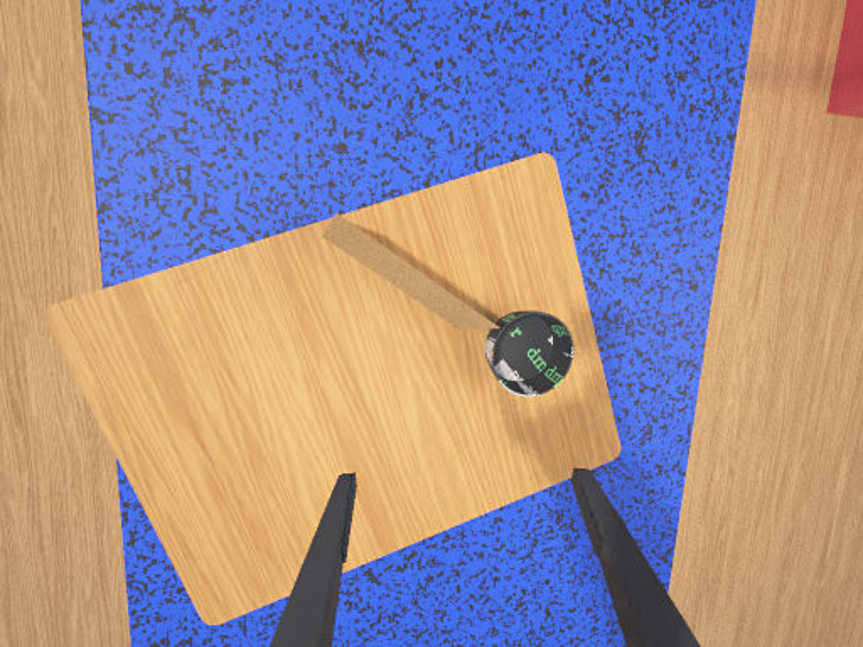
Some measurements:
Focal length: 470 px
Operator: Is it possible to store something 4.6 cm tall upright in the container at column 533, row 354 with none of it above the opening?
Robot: no
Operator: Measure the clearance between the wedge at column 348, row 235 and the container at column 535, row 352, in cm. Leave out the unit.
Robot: 1.9
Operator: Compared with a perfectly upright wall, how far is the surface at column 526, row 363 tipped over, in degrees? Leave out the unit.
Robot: 90
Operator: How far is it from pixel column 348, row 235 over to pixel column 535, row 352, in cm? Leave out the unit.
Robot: 19.3
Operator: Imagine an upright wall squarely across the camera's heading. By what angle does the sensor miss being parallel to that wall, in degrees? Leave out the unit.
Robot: 74
